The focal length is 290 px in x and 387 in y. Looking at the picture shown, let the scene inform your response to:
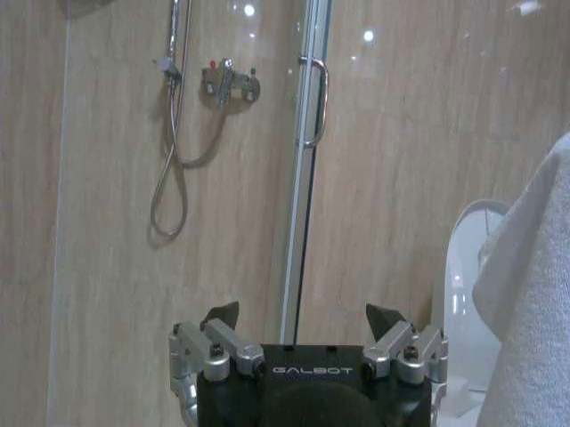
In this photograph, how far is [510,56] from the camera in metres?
1.171

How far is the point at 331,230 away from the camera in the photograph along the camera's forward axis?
44.33 inches

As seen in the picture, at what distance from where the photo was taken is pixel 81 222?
1028 mm

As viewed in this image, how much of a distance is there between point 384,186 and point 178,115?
2.630ft

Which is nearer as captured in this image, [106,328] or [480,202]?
[480,202]

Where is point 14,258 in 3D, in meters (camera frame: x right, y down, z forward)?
(-0.826, 0.094, 0.866)

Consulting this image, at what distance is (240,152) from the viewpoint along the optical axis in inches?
42.50

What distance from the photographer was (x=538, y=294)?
279 millimetres

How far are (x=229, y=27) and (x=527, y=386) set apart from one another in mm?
1107

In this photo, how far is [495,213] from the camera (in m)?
0.940

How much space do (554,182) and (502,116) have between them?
1.085m

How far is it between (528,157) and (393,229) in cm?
62.1

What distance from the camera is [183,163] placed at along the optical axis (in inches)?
41.69

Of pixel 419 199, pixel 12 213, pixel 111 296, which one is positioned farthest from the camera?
pixel 419 199

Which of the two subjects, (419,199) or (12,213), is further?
(419,199)

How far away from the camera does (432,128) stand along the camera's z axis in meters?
1.152

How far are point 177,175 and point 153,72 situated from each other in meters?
0.287

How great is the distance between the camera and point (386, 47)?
3.675 ft

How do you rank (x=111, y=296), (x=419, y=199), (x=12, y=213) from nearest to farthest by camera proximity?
(x=12, y=213) < (x=111, y=296) < (x=419, y=199)

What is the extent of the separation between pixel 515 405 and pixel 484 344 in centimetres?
74.4

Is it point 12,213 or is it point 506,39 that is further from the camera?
point 506,39

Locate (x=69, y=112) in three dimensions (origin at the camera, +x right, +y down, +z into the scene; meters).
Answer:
(-0.771, -0.273, 1.008)

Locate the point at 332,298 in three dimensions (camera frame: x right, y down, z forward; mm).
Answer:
(166, 240, 1138)
